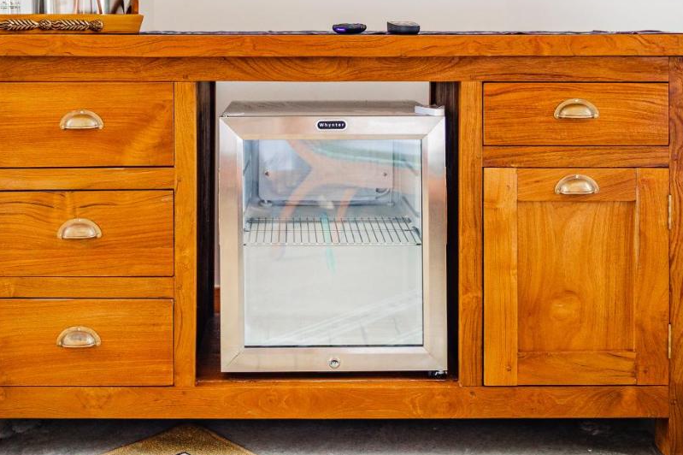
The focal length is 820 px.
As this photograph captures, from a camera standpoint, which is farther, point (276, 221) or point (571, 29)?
point (571, 29)

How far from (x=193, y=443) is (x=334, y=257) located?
19.1 inches

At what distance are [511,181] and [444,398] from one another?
459 millimetres

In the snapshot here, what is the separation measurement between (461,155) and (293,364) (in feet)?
1.81

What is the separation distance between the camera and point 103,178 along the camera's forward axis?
5.31ft

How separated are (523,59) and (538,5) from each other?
2.79 feet

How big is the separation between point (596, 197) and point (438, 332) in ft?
1.37

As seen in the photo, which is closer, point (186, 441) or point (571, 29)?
point (186, 441)

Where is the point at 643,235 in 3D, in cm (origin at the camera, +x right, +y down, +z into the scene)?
(60, 2, 165)

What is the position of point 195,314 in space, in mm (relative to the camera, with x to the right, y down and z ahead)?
(-298, 176, 1682)

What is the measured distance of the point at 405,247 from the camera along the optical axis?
1.72m

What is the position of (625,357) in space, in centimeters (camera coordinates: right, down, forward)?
(57, 26, 168)

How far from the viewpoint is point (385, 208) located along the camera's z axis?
1.73m

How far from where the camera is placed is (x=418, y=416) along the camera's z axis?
5.53ft

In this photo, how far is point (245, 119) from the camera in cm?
163

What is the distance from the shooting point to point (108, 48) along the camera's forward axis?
5.15ft

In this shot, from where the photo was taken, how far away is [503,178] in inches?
64.8

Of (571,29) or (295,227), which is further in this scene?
(571,29)

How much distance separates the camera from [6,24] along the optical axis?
5.26 ft

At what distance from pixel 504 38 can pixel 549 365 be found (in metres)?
0.66

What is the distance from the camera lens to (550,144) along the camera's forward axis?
1.64 meters
